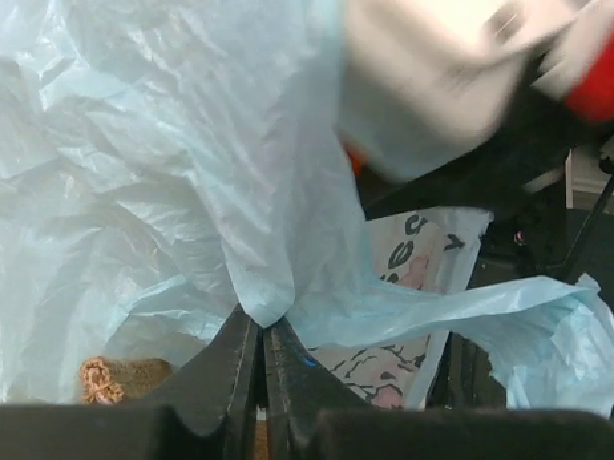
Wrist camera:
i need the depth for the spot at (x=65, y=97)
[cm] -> 14.3 cm
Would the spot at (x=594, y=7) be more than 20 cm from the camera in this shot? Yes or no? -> no
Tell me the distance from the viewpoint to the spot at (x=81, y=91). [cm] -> 14.1 cm
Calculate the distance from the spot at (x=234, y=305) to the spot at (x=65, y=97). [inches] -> 3.0 in
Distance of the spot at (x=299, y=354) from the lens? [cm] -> 10.3 cm
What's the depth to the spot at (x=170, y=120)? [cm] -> 13.0 cm
